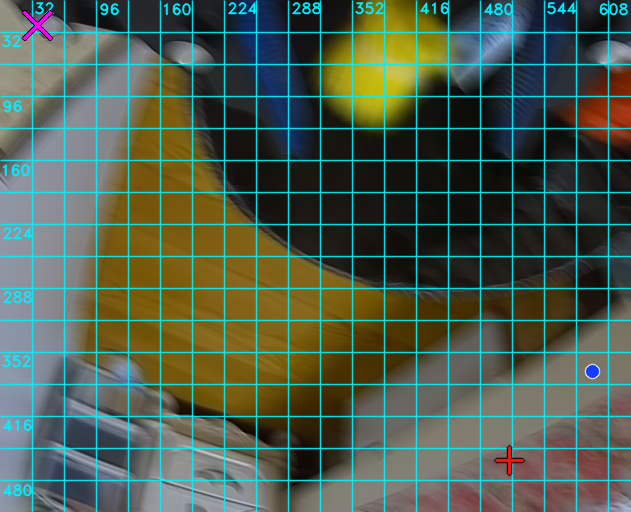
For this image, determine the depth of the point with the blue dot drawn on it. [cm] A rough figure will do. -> 76cm
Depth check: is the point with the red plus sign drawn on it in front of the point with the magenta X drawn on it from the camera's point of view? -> no
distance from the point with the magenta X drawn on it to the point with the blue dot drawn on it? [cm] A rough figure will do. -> 91cm
